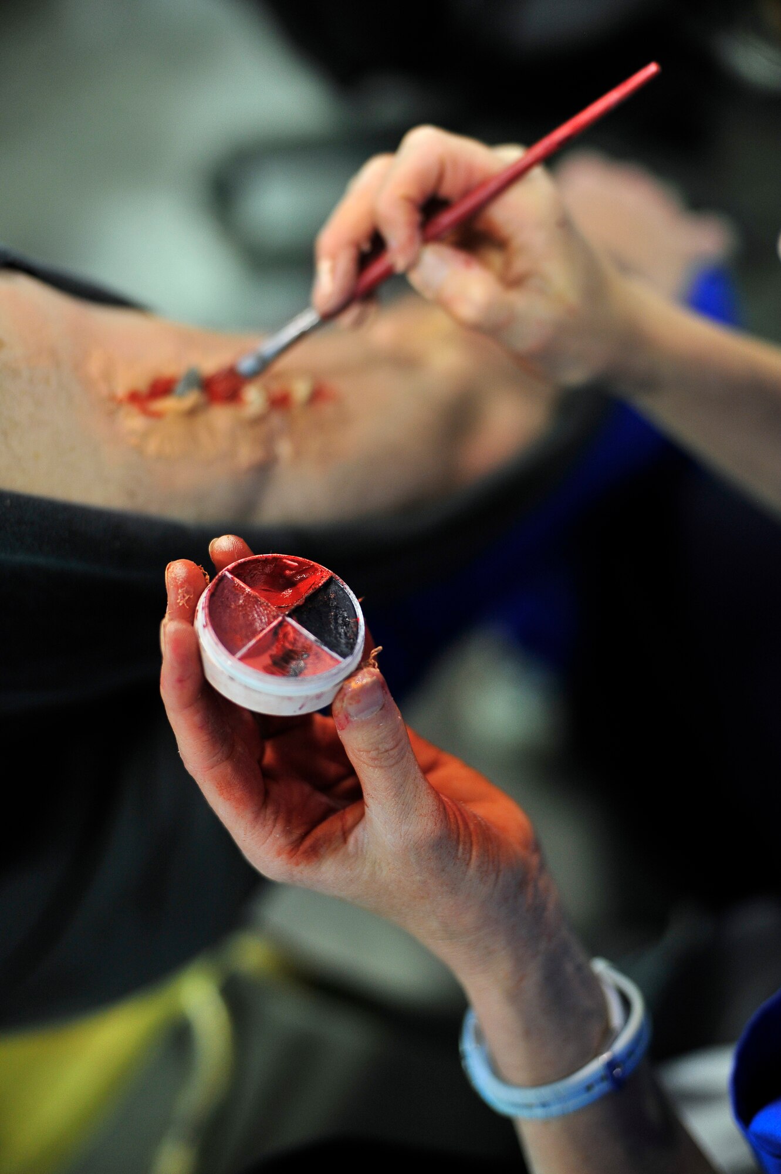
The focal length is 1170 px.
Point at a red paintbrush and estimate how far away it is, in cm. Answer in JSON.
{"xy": [447, 219], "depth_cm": 44.8}
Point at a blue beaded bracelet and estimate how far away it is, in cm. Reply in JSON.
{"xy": [581, 1080], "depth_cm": 36.7}
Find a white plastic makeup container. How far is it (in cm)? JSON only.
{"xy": [279, 634], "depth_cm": 31.3}
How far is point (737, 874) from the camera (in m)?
0.620
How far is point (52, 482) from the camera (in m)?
0.389
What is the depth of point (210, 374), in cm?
45.8
